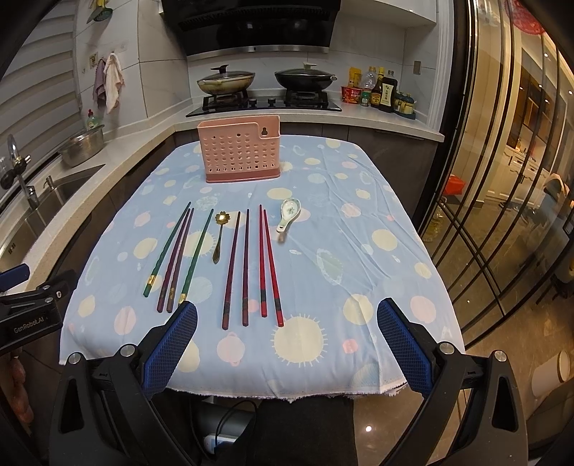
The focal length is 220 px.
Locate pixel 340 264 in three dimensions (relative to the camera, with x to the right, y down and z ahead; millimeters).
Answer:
(82, 36, 341)

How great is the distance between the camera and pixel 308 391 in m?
0.227

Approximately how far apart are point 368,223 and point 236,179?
323 mm

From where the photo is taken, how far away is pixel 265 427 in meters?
0.228

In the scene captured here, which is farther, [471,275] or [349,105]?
[349,105]

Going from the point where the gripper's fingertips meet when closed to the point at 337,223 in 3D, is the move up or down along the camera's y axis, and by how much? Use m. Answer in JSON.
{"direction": "up", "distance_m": 0.070}

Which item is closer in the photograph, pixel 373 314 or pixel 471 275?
pixel 373 314

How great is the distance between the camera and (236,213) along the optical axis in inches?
16.88

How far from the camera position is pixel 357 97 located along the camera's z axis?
43.18 inches

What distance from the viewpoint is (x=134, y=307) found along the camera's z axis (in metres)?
0.269

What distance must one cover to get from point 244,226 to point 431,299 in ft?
1.137

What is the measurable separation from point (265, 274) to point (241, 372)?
0.148 m

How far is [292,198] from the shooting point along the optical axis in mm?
460

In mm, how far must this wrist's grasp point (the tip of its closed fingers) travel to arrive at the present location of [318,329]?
159

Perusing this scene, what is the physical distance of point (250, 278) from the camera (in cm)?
32.0

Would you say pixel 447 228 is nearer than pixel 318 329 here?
No

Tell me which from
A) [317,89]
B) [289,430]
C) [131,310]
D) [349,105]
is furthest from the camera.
[349,105]

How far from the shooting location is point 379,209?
1.478ft

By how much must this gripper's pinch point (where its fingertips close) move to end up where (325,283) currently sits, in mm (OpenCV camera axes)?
(52, 25, 187)

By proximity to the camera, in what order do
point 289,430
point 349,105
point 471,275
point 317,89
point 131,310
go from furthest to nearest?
point 349,105, point 317,89, point 471,275, point 131,310, point 289,430

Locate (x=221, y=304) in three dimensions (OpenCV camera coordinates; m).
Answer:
(-0.091, 0.087, 0.286)

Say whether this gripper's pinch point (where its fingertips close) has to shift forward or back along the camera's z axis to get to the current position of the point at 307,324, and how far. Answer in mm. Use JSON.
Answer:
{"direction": "forward", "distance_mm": 141}

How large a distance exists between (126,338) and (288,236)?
0.313 metres

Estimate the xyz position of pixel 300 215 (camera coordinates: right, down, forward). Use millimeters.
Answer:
(24, -50, 426)

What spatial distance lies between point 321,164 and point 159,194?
17.38 inches

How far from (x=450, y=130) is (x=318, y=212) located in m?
1.027

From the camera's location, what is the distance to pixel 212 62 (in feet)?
3.407
